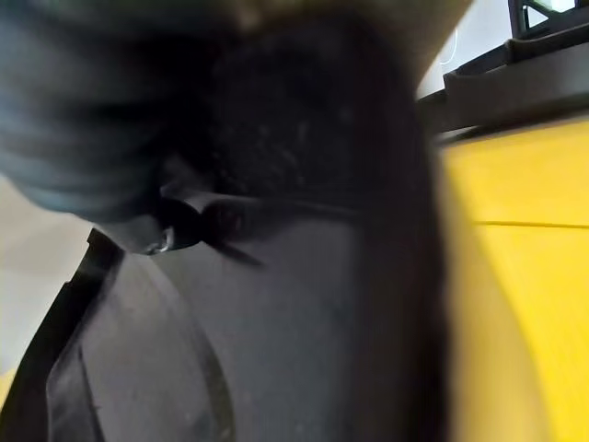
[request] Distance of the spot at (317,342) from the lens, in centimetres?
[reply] 11.8 cm
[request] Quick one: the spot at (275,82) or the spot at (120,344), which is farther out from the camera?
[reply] The spot at (120,344)
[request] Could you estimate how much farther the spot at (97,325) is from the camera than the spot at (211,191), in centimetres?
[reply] 3.5 cm
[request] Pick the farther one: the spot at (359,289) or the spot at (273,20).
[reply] The spot at (359,289)
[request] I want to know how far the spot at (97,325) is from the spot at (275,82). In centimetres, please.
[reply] 15.6 cm
